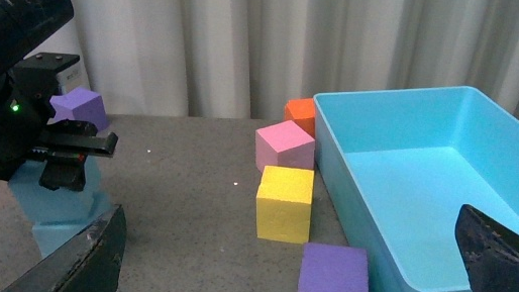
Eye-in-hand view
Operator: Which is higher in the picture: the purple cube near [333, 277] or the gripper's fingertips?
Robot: the gripper's fingertips
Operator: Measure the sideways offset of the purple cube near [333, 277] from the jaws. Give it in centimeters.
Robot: 6.4 cm to the right
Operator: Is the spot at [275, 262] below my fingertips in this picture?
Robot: yes
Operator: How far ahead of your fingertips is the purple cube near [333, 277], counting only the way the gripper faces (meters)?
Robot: around 0.159 m
